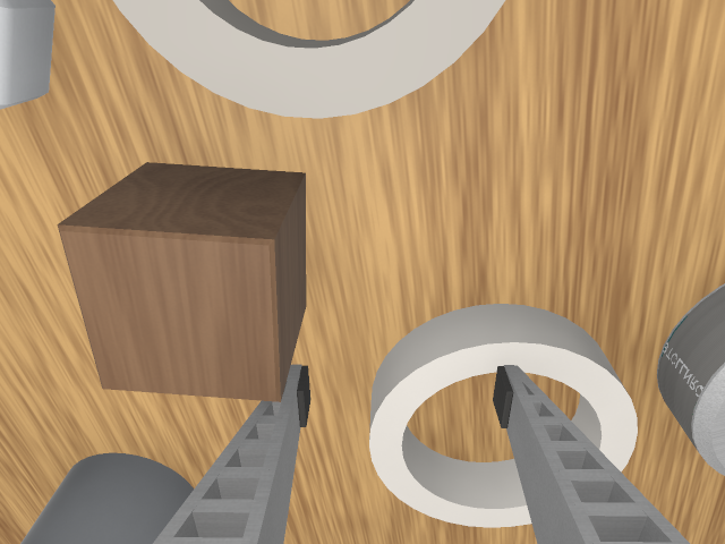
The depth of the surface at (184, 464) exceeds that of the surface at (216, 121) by 8.3cm.
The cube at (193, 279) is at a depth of 12.6cm.
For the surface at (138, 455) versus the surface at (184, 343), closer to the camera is the surface at (184, 343).
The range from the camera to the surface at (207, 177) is 15.6cm.
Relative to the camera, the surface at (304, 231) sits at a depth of 17.1cm.
